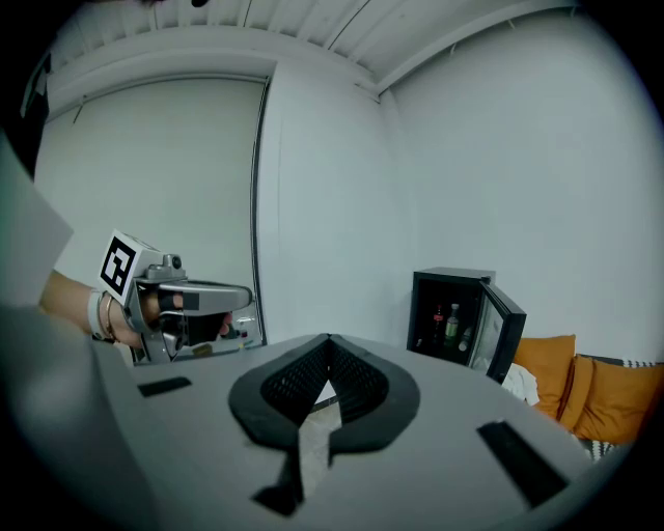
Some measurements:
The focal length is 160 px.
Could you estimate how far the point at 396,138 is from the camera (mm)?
About 1092 millimetres.
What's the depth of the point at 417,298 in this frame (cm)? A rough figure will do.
About 77 centimetres.
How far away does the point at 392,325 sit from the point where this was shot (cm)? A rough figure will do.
About 124 centimetres.
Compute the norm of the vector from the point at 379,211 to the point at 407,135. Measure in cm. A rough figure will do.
About 75 centimetres.
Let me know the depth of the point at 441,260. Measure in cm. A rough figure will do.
About 95 centimetres.
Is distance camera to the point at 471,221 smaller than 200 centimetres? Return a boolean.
True
